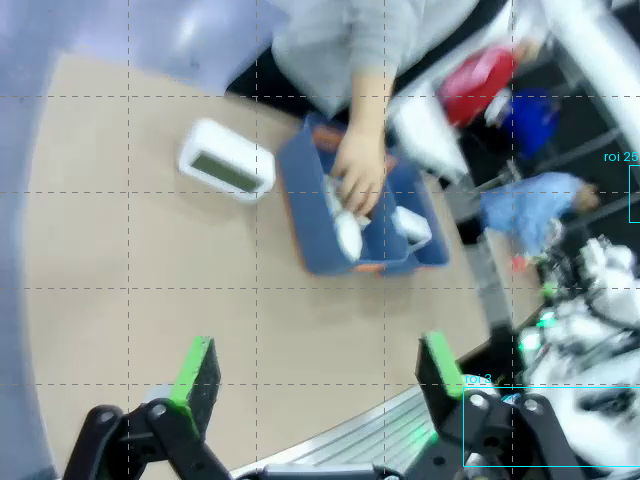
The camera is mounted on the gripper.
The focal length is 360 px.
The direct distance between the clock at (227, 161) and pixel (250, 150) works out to 1.8 inches.
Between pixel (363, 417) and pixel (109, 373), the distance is 16.1 inches.
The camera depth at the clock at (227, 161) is 18.8 inches.
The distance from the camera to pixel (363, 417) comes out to 22.0 inches.
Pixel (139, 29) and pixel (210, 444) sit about 81.5 inches from each other.
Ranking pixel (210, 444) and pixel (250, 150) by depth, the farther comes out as pixel (250, 150).
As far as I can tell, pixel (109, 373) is 12.8 inches from the camera.
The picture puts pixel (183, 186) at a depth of 19.0 inches.
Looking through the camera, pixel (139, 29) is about 62.4 inches away.
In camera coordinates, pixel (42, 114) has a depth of 13.7 inches.
